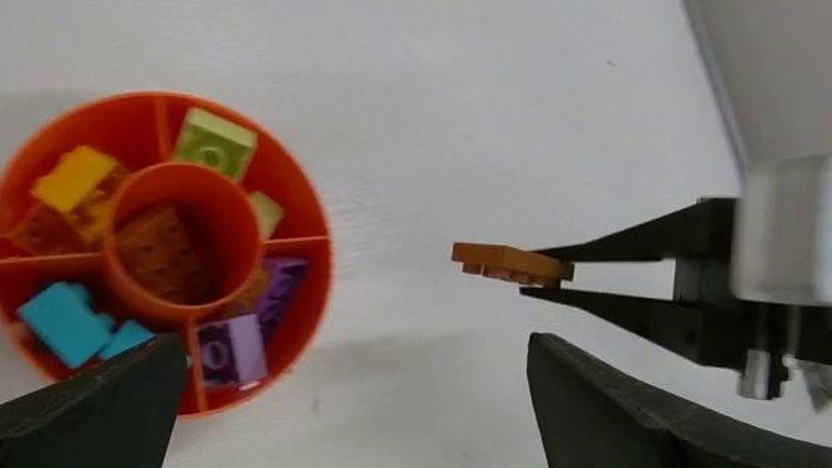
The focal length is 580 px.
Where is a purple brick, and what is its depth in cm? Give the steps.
Position in the image: (230, 344)
Endpoints: (227, 319), (236, 383)
Size in the image = √((236 - 227)² + (383 - 319)²) = 65 px
Physical size ≈ 3.0 cm
Depth = focal length × physical size / size in the image = 580 × 3.0 / 65 = 26.8 cm
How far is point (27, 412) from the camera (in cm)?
9.3
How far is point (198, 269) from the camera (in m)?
0.286
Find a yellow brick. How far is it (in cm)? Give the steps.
Position in the image: (83, 167)
Endpoints: (46, 204), (98, 152)
Size in the image = √((98 - 46)² + (204 - 152)²) = 74 px
Physical size ≈ 3.2 cm
Depth = focal length × physical size / size in the image = 580 × 3.2 / 74 = 25.1 cm
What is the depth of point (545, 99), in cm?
52.2
